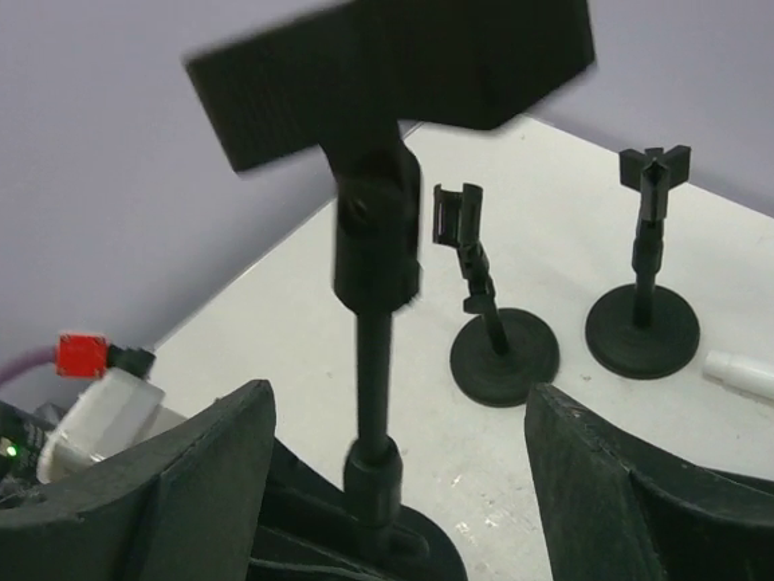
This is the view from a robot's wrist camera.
> Where does the pole at x=374, y=352 sit laterally compared with the fingertips? Measure in centimetres.
The side offset from the fingertips to the pole at x=374, y=352 works out to 0.8 cm to the left.
> Would the pole at x=374, y=352 remain out ahead of the end effector after it moves 5 cm forward? (yes/no)
no
